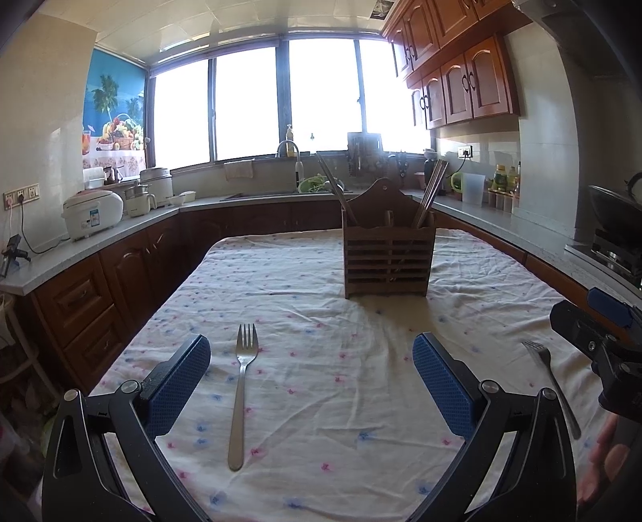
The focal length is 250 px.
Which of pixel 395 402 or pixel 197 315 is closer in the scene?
pixel 395 402

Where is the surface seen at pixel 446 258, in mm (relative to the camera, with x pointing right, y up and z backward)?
(326, 11, -524)

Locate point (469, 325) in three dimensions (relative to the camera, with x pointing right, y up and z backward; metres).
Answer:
(0.229, -0.088, -0.291)

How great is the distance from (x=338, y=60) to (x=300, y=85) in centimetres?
43.1

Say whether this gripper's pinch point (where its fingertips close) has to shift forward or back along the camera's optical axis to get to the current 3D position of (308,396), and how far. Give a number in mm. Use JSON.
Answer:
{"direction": "forward", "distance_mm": 85}

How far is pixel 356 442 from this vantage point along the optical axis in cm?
16.4

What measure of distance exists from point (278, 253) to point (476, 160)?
1.567 metres

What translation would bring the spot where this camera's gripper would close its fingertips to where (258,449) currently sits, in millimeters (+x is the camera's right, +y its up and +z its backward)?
(-41, -119, -29)

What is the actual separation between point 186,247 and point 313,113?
1473mm

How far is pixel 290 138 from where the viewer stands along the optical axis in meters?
1.734

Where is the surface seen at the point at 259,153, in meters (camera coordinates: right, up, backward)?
(-0.420, 0.940, -1.958)

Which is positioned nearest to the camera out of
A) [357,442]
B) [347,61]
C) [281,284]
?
[357,442]

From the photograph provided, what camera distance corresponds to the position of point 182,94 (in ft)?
5.612

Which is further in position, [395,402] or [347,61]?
[347,61]

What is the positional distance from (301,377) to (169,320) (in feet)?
0.774

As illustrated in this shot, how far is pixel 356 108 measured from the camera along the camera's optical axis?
5.883ft

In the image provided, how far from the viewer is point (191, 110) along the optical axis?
1.778 metres

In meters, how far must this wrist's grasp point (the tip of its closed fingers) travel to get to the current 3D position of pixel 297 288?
0.302

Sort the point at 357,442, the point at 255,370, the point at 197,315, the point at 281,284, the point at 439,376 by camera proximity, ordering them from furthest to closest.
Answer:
the point at 281,284, the point at 197,315, the point at 255,370, the point at 357,442, the point at 439,376

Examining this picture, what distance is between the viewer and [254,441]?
16.6 cm

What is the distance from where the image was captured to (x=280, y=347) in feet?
0.943

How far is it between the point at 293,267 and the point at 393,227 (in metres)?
0.242

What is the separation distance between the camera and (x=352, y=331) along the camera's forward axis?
312 mm

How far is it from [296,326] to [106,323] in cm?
92.1

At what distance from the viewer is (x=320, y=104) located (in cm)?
179.2

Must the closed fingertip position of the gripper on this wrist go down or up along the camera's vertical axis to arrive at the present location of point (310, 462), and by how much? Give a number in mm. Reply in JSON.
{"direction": "down", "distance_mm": 121}

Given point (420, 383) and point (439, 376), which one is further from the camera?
point (420, 383)
